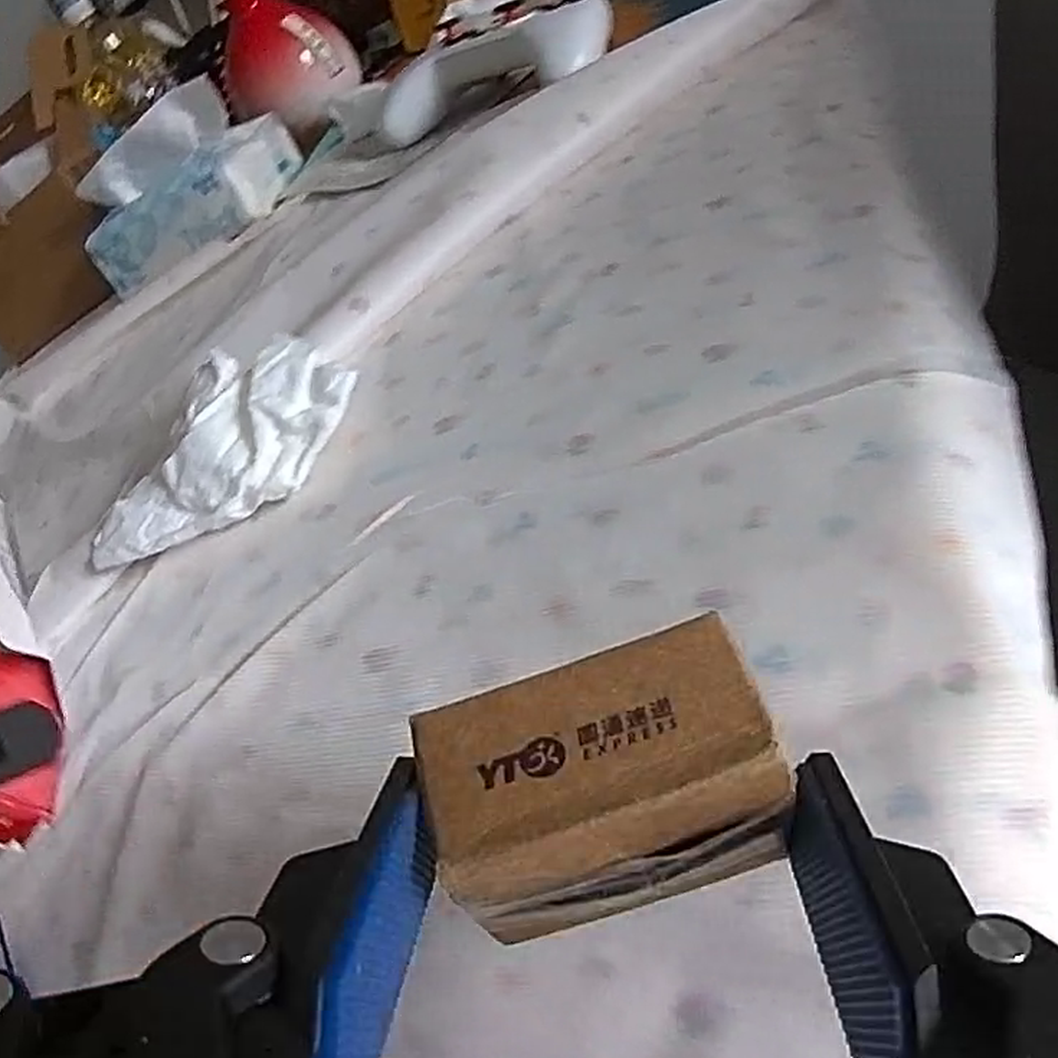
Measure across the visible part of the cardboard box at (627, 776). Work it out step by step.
Physical size: about 4.3 cm
Edge pixels: (437, 843), (772, 726)
Apparent size = sqrt((772 - 437)^2 + (843 - 726)^2) = 355 px
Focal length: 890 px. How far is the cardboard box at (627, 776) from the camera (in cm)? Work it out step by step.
Distance from the camera = focal length * physical size / apparent size = 890 * 4.3 / 355 = 10.8 cm
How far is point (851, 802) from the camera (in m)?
0.099
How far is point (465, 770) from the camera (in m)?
0.107
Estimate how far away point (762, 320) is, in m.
0.246
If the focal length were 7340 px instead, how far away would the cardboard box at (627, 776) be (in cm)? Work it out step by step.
Distance from the camera = focal length * physical size / apparent size = 7340 * 4.3 / 355 = 88.9 cm
